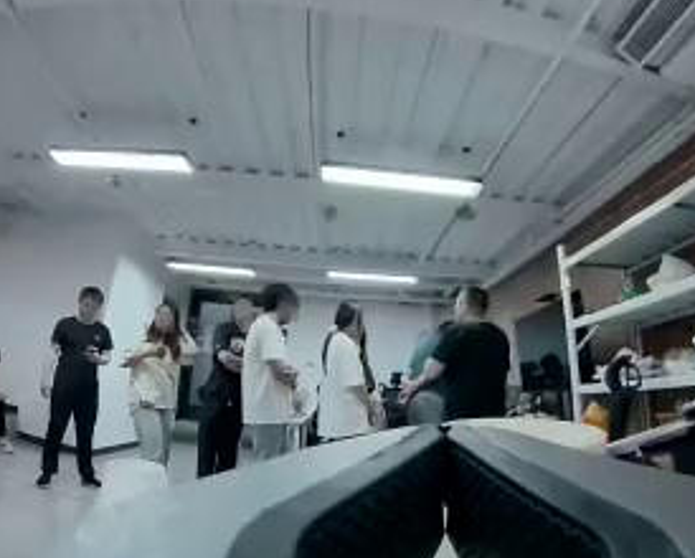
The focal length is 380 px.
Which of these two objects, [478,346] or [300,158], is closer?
[478,346]

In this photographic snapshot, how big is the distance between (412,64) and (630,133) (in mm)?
1944

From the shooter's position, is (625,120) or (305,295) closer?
(625,120)

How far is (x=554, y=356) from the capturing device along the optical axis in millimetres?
2951

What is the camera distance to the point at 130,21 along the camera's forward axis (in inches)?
80.30

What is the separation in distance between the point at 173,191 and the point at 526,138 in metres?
3.70

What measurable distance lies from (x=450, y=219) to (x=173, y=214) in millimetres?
3468

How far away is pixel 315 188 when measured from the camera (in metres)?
3.89

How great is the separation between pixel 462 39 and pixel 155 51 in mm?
2015

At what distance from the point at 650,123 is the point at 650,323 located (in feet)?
5.29

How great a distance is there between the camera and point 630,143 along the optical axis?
2511mm

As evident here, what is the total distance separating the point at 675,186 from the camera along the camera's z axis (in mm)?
1999

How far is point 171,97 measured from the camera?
8.942 feet

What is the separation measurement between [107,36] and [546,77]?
2.83m

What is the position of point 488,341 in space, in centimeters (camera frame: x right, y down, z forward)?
(74.2, 34.7, 195.5)

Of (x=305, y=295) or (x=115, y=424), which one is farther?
(x=305, y=295)

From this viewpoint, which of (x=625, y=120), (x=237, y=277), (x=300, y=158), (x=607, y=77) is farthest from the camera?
(x=237, y=277)

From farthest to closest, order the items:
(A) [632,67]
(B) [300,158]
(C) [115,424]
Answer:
(C) [115,424] → (B) [300,158] → (A) [632,67]

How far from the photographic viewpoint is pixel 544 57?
1955mm

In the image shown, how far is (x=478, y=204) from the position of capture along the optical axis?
3876 millimetres

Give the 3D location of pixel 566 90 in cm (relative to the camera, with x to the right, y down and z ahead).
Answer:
(149.1, -133.0, 217.7)

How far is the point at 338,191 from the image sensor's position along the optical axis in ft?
12.85

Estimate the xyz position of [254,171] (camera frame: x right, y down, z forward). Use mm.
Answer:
(-920, -1028, 3689)
